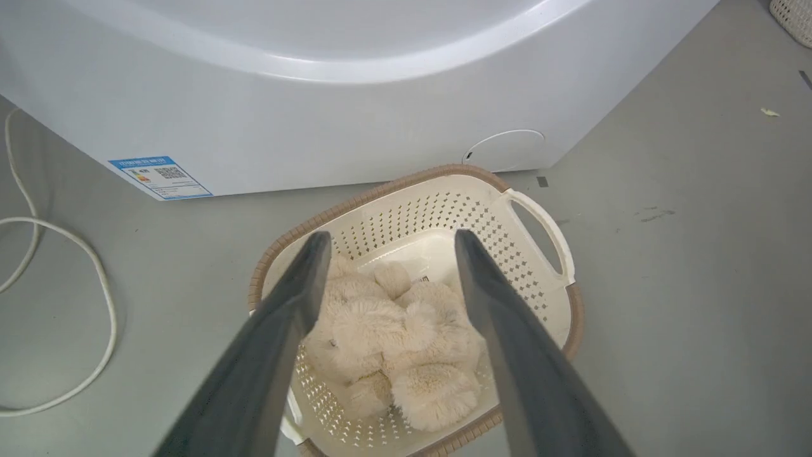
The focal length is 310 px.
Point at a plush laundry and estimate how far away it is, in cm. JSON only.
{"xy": [392, 336], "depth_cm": 30.4}
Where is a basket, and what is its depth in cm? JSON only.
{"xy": [507, 241], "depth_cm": 38.3}
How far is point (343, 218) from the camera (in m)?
0.34
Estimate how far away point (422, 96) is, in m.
0.31
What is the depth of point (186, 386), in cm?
39.6
